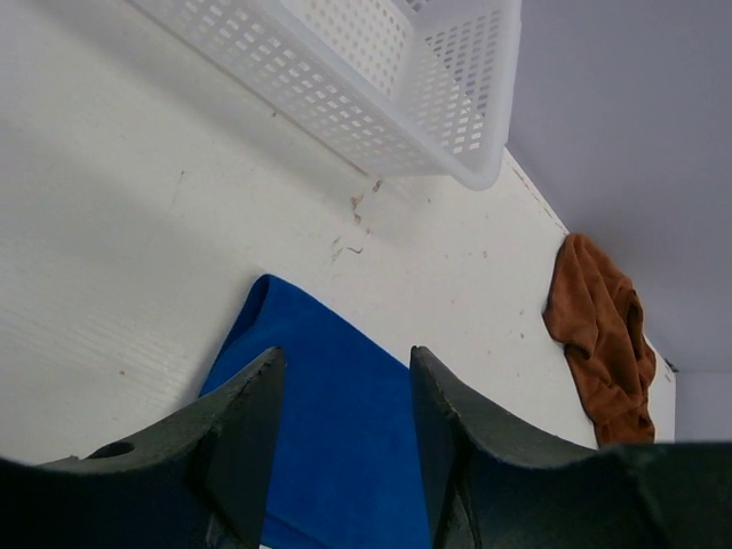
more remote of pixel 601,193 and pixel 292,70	Pixel 601,193
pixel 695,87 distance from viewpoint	43.8 cm
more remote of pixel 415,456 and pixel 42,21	Pixel 415,456
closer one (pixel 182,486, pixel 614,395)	Pixel 182,486
